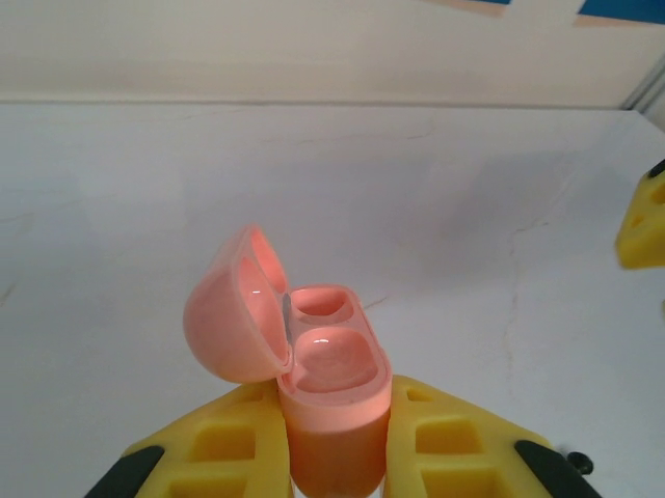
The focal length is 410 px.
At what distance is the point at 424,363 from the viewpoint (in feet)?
1.00

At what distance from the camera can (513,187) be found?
18.99 inches

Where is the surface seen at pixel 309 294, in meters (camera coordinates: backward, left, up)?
(-0.098, 0.006, -0.011)

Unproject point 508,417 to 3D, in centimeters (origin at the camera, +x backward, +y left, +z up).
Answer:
(-29.1, -12.6, -12.3)

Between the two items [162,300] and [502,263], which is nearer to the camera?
[162,300]

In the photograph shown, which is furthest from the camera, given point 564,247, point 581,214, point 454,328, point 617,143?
point 617,143

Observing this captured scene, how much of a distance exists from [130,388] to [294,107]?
36.3 centimetres

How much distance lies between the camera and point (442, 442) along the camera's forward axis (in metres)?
0.07

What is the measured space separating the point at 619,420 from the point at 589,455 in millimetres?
47

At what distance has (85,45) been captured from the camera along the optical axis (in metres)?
0.40

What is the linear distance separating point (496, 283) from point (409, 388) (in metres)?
0.33

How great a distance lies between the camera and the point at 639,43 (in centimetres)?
65.0

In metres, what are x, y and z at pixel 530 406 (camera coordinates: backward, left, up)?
(-0.301, -0.146, -0.119)

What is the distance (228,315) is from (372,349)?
29 millimetres

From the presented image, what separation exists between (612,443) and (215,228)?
1.138ft

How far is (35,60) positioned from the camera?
394 mm

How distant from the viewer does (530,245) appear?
421 millimetres

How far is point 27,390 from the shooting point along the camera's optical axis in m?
0.24

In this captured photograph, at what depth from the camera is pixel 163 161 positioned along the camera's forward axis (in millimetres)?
386

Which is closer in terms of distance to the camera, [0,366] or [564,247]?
[0,366]

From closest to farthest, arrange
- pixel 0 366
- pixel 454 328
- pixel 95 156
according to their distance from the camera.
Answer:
pixel 0 366, pixel 454 328, pixel 95 156

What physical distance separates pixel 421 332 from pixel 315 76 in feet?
1.14

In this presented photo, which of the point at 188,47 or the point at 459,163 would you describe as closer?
the point at 188,47
